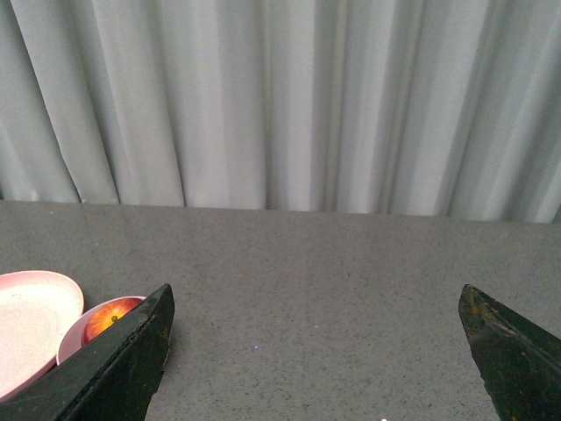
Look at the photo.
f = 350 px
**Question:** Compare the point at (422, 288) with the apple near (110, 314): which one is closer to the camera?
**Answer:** the apple near (110, 314)

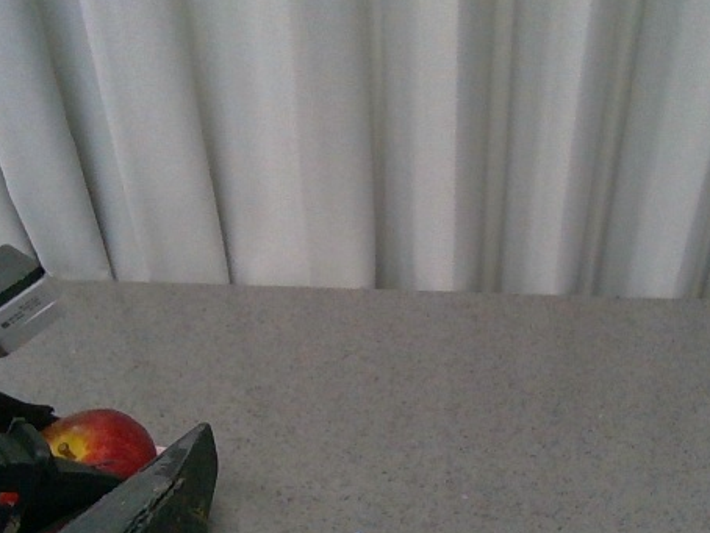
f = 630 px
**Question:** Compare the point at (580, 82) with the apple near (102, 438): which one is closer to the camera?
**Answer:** the apple near (102, 438)

